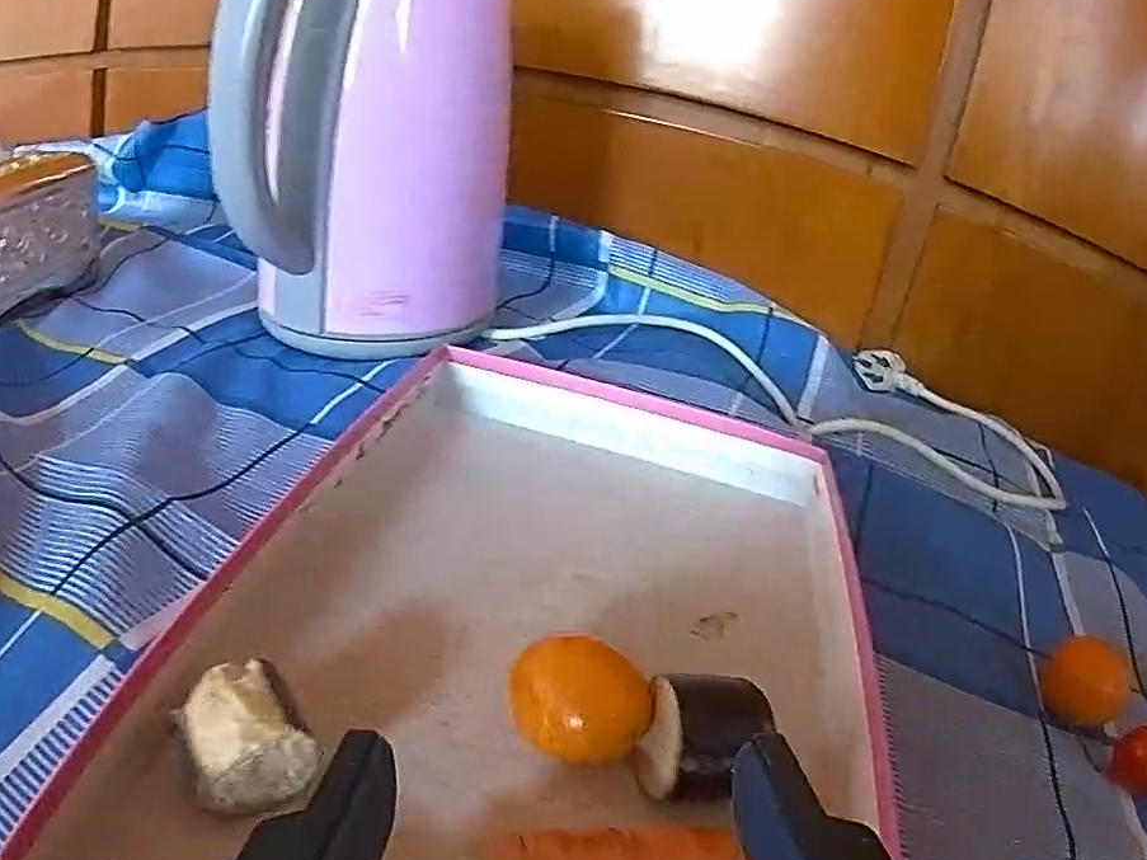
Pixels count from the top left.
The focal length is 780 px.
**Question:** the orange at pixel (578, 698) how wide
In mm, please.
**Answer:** About 38 mm.

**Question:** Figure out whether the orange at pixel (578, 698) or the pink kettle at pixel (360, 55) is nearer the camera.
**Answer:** The orange.

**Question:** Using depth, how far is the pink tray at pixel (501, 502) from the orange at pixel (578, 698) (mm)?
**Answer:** About 131 mm.

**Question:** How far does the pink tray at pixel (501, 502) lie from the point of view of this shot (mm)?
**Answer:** About 311 mm.

